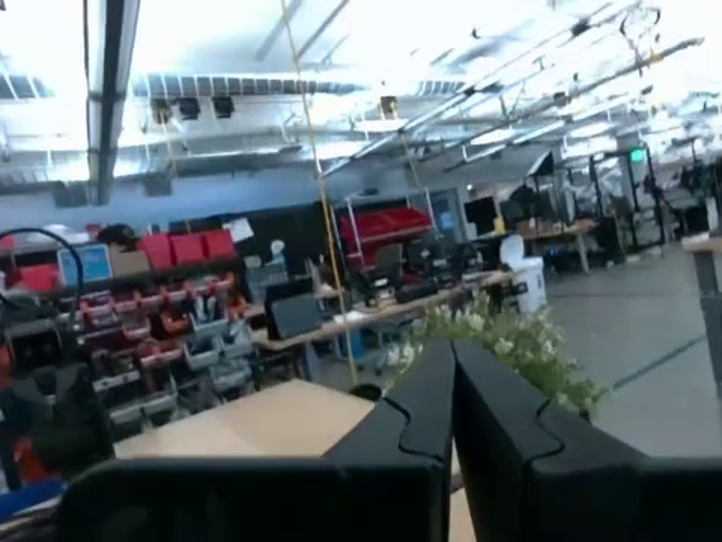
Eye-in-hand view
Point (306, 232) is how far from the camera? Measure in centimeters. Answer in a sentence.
Point (306, 232) sits 466.7 cm from the camera.
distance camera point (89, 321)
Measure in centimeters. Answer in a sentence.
Measured from the camera, point (89, 321) is 217.4 cm away.
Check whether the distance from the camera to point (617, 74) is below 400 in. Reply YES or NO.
YES
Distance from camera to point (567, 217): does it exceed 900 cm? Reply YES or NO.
NO
